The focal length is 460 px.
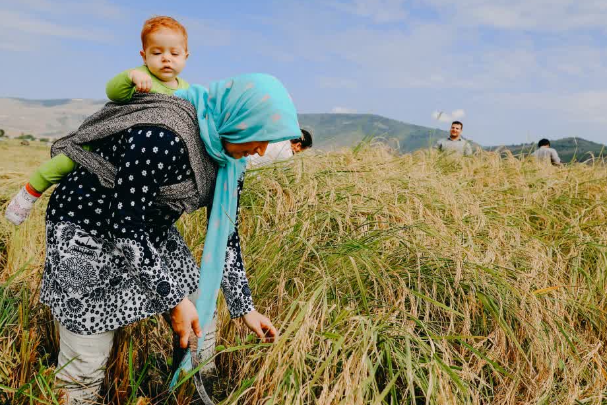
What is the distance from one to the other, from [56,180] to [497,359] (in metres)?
1.70

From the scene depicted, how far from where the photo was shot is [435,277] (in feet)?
6.28

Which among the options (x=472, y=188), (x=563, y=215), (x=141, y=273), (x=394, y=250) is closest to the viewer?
(x=141, y=273)

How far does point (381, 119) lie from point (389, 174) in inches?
62.5

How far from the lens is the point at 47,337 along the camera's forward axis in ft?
6.17

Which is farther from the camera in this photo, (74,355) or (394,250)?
(394,250)

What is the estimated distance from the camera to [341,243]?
2.08 meters

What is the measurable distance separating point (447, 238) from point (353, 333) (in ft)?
2.74

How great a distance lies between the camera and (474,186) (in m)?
3.73

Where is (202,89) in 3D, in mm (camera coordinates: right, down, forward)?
(-307, -344, 1383)

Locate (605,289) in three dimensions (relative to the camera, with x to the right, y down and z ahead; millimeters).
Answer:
(1425, 409, 2147)

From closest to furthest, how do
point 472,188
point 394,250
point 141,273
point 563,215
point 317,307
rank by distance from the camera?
point 141,273 → point 317,307 → point 394,250 → point 563,215 → point 472,188

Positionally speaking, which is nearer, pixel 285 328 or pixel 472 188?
pixel 285 328

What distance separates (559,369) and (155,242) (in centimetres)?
156

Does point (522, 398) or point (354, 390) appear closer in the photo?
point (354, 390)

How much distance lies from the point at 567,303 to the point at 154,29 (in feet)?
6.62

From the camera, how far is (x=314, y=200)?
2.48 m

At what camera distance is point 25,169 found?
608cm

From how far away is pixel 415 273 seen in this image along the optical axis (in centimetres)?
196

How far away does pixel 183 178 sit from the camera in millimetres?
1341

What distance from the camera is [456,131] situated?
7521mm

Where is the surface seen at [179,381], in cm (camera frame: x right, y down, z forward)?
(-40, 57, 151)

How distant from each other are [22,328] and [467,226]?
6.53 feet
